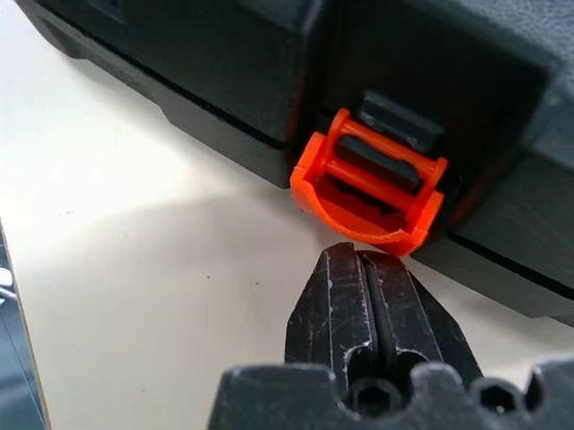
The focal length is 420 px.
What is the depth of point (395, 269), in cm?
8.7
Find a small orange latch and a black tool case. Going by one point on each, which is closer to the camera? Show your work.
Small orange latch: at (393, 223), depth ≈ 8.3 cm
Black tool case: at (544, 90), depth ≈ 5.7 cm
Comparison: 5.7 < 8.3
Answer: black tool case
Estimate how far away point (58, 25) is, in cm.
9.8
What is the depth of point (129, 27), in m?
0.079
